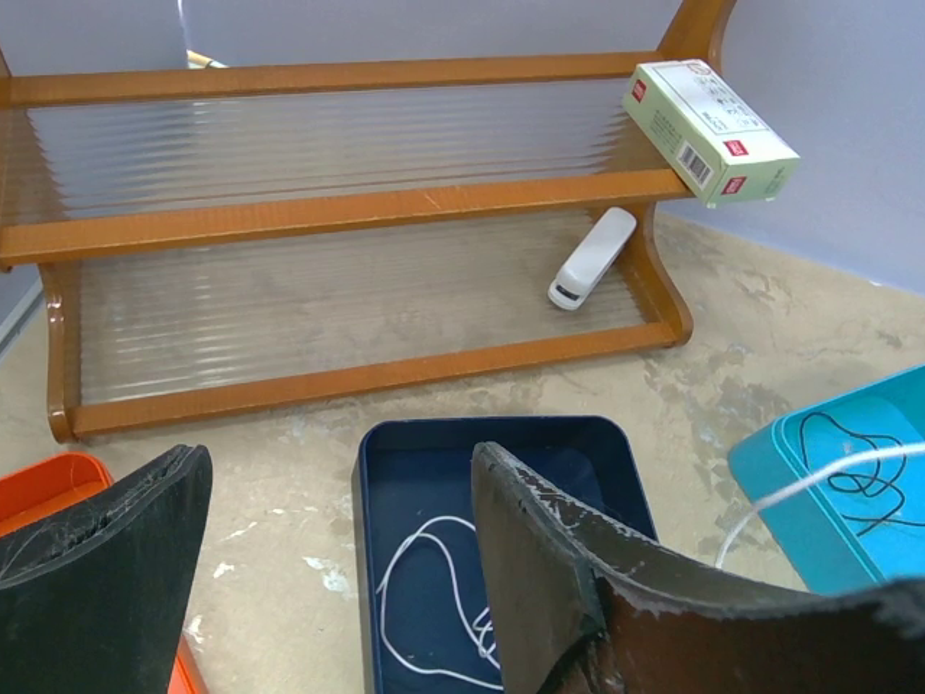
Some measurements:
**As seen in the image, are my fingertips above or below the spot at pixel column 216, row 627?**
above

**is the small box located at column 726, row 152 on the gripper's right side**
yep

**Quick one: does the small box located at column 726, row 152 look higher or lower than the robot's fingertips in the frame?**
higher

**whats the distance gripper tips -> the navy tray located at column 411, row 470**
approx. 0.306 m

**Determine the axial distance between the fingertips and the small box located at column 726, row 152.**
approx. 0.257 m

